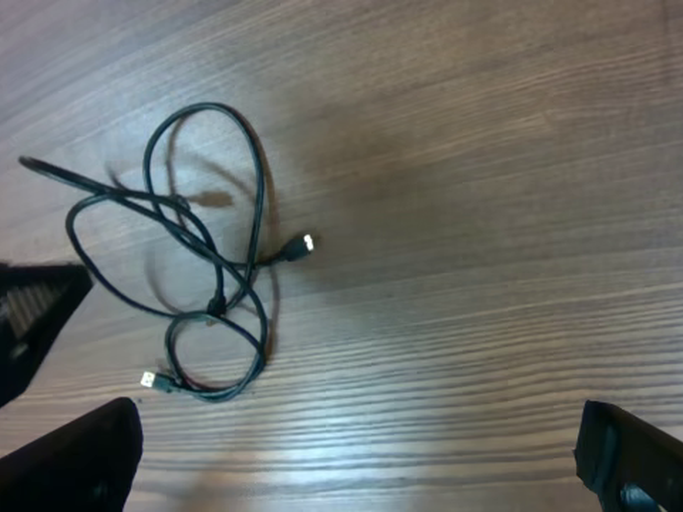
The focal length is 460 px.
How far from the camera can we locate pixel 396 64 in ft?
1.07

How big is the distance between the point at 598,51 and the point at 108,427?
32.8cm

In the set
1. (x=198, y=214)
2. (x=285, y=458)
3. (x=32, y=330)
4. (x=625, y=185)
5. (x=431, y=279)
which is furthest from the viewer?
(x=285, y=458)

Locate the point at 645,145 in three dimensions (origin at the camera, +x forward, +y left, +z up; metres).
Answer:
(0.286, -0.197, 0.071)

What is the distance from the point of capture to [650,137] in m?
0.28

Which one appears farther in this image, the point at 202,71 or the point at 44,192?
the point at 44,192

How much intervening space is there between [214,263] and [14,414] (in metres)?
0.34

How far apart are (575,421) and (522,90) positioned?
24.7 centimetres

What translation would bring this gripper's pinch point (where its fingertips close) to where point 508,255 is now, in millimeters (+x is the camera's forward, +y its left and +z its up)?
(234, -117, 35)

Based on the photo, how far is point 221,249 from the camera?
40.6 cm

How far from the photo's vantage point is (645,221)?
295 millimetres

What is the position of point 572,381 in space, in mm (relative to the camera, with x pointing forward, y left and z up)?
(334, -173, -94)

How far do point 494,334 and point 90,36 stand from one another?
1.368 feet

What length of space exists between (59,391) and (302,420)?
0.29 m

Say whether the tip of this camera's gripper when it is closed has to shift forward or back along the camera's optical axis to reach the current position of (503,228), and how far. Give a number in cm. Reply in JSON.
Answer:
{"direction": "forward", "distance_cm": 23.2}

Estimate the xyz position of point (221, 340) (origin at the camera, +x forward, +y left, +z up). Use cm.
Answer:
(42.8, 10.9, -7.7)

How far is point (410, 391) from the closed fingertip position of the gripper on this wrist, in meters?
0.30

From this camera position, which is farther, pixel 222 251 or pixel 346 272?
pixel 222 251

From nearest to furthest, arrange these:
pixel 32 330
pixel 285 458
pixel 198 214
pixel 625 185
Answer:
pixel 32 330 → pixel 625 185 → pixel 198 214 → pixel 285 458

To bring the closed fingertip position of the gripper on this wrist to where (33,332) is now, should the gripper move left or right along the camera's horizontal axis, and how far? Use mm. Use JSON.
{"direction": "left", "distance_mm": 159}

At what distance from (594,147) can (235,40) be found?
0.28 m

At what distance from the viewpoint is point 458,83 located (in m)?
0.32

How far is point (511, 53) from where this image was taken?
300mm

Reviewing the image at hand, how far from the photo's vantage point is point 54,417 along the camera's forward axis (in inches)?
20.62

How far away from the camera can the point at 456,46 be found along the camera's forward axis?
1.018 feet

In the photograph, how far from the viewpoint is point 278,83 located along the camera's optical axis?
1.173 ft

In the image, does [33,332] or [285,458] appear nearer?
[33,332]
